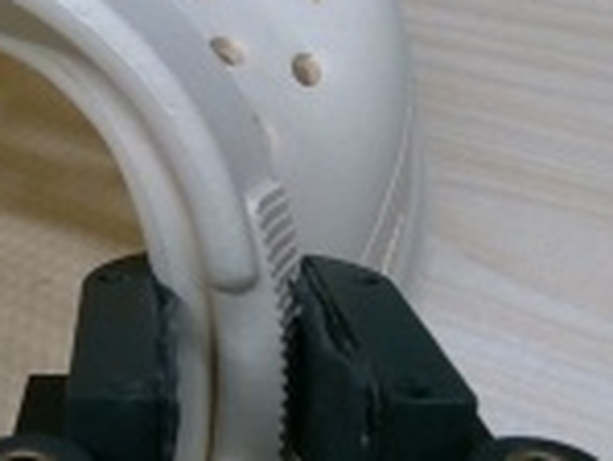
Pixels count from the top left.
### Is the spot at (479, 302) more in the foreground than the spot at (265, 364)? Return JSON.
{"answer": false}

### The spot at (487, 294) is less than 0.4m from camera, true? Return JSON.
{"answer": true}

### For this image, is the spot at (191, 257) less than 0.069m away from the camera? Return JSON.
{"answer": false}

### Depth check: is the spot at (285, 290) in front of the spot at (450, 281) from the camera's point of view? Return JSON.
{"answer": true}

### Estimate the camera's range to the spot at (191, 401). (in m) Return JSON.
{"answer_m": 0.094}

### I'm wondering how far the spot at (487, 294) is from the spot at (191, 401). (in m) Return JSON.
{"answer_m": 0.127}

